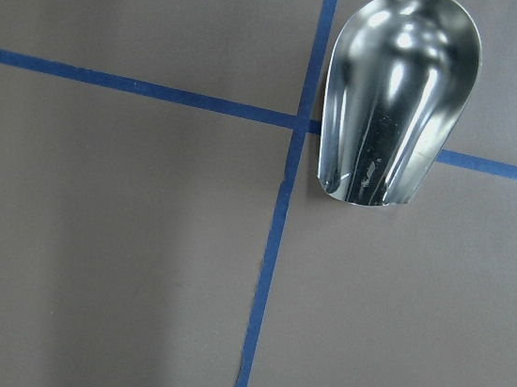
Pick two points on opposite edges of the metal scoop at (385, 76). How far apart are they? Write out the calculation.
True size: about 9.6 cm
Endpoints: (332, 52), (461, 111)
Size in the image = sqrt((461 - 332)^2 + (111 - 52)^2) = 142 px
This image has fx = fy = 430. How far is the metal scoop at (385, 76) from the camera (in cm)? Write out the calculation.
Depth = focal length * true size / size in the image = 430 * 9.6 / 142 = 29.1 cm
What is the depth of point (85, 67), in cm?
31.8
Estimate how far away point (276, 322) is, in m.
0.332
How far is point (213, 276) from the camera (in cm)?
32.9
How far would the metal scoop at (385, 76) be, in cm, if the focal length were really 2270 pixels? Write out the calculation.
Depth = focal length * true size / size in the image = 2270 * 9.6 / 142 = 153.5 cm
